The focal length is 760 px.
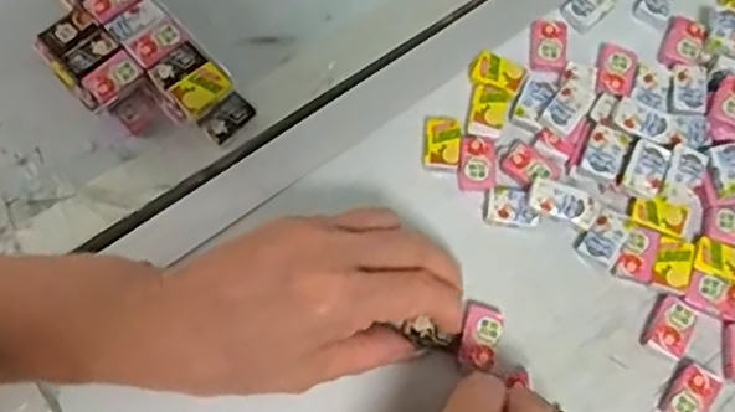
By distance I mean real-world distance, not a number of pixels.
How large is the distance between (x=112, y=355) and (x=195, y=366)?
3.1 centimetres

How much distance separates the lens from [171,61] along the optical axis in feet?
1.169

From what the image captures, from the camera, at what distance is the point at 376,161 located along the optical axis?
1.219 ft

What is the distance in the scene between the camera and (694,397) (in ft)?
1.093

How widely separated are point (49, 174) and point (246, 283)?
0.477ft

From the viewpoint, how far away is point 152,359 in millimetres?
273

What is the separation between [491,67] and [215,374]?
204 mm

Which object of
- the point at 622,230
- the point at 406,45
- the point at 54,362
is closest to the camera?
the point at 54,362

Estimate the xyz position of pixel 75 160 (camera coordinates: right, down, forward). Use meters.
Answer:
(-0.143, -0.022, 0.372)

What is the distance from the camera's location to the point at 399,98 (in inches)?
15.08

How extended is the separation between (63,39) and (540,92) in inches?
9.11

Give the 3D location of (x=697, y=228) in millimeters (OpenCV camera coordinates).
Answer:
(157, 11, 363)

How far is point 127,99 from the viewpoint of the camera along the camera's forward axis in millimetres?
366

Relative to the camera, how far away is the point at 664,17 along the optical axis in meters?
0.394

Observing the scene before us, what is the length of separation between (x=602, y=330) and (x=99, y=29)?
0.274 m

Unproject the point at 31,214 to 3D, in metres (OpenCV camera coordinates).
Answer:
(-0.161, 0.004, 0.364)

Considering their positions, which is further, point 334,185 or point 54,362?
point 334,185

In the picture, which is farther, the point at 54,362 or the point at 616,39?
the point at 616,39

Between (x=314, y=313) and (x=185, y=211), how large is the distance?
115mm

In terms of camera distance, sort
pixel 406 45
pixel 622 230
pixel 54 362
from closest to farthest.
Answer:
pixel 54 362
pixel 622 230
pixel 406 45

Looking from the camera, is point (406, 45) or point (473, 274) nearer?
point (473, 274)

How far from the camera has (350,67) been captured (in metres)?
0.389

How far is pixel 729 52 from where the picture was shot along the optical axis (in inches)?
14.85
